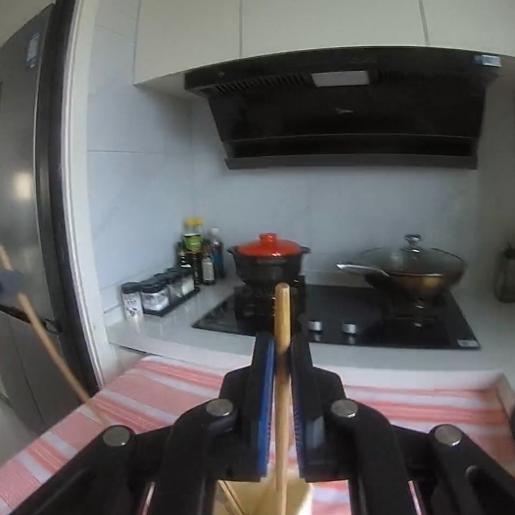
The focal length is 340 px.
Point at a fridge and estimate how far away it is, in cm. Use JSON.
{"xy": [2, 132], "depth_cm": 81.4}
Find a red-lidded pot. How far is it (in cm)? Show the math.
Position in the image: (268, 260)
Edge pixels: (236, 272), (306, 247)
Size in pixels = sqrt((306 - 236)^2 + (272 - 247)^2) = 74 px
Real size: about 21.9 cm
Depth = focal length * real size / size in pixels = 340 * 21.9 / 74 = 100.6 cm
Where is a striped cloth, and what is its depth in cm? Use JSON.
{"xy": [159, 388], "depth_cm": 66.8}
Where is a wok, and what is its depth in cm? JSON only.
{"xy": [414, 272], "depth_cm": 76.3}
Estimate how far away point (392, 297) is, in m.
0.843
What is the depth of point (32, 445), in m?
0.421
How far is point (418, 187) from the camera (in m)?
1.085
